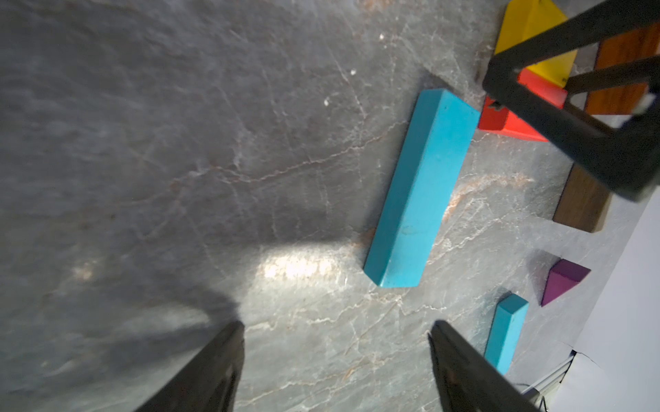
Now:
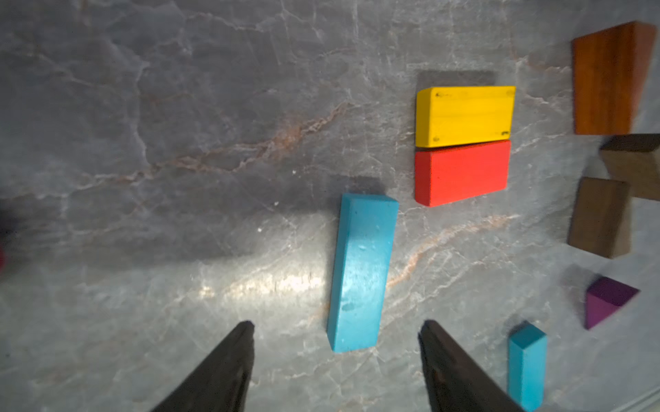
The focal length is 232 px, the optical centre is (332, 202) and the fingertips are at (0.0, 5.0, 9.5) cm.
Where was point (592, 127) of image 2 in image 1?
[602, 111]
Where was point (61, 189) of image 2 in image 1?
out of view
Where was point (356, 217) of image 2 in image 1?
[443, 113]
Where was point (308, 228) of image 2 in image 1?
[377, 124]
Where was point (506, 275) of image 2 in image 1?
[511, 240]
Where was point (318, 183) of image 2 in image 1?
[400, 66]
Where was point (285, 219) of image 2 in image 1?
[357, 100]
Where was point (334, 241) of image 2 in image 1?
[397, 151]
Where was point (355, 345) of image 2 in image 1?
[401, 281]
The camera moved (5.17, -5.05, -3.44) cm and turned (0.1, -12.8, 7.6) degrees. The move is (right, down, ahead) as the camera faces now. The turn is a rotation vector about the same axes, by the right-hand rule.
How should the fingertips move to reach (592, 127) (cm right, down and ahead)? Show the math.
Match in image 1: (602, 111)
Lens distortion: small
Corrected for the turn = (602, 111) rotated by (-0.1, 12.8, -7.6) degrees = (746, 24)
Disparity in x = 746 - 592 = 154 px
Pixels from centre = 746 - 332 = 414 px
Depth = (focal length * move right - pixels from centre * move ahead) / disparity = (232 * 5.17 - 414 * (-3.44)) / 154 = (1199.44 - (-1424.16)) / 154 = 2623.6 / 154 = 17.0 cm
Right of the camera: about 19.1 cm
Down from the camera: about -5.2 cm
Offset = (right, down, depth) - fingertips = (19.1, -5.2, 17.0) - (0.0, 5.0, 9.5) = (19.1, -10.2, 7.5) cm
Would closing now pinch that exact spot? no
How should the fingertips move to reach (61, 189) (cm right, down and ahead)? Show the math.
Match in image 1: out of view, so can't triangulate
Estimated depth: about 9.5 cm
Right of the camera = (x - centre x) * depth / focal length = (61 - 332) * 9.5 / 232 = -11.1 cm
Down from the camera = (y - centre y) * depth / focal length = (189 - 202) * 9.5 / 232 = -0.5 cm
Offset = (right, down, depth) - fingertips = (-11.1, -0.5, 9.5) - (0.0, 5.0, 9.5) = (-11.1, -5.5, 0.0) cm
Would closing now pinch that exact spot? no
